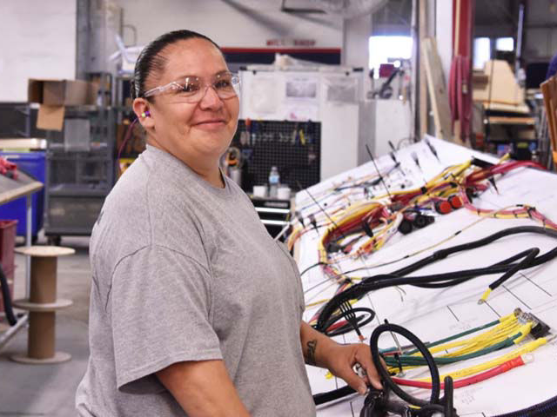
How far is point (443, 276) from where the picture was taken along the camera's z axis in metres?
1.89

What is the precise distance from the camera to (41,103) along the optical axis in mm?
5737

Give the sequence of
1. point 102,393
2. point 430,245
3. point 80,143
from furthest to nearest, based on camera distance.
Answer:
1. point 80,143
2. point 430,245
3. point 102,393

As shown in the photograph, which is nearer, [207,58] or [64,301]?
[207,58]

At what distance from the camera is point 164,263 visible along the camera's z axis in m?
1.11

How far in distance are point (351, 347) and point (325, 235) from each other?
174 centimetres

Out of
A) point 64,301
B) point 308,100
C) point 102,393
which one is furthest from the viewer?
point 308,100

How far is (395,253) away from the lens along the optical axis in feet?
8.59

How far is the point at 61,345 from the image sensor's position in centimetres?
491

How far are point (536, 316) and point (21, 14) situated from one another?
11110mm

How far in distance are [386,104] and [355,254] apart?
398 centimetres

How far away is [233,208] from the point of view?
1.36 m

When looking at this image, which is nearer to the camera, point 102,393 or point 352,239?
point 102,393

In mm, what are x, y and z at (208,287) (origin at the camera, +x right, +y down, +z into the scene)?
(-103, 116, 1178)

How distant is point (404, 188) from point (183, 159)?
2.60 metres

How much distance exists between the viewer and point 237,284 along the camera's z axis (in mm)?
1215

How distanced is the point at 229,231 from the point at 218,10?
11946 mm

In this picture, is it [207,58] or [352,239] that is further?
[352,239]

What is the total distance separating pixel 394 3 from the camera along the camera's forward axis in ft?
49.6

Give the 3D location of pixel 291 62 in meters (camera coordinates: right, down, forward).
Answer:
(0.11, -1.20, 6.52)

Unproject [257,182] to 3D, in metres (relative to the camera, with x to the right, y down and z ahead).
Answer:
(-0.16, -0.19, 5.89)

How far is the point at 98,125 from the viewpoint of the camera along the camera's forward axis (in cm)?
835

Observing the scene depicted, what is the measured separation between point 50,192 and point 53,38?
4.12m
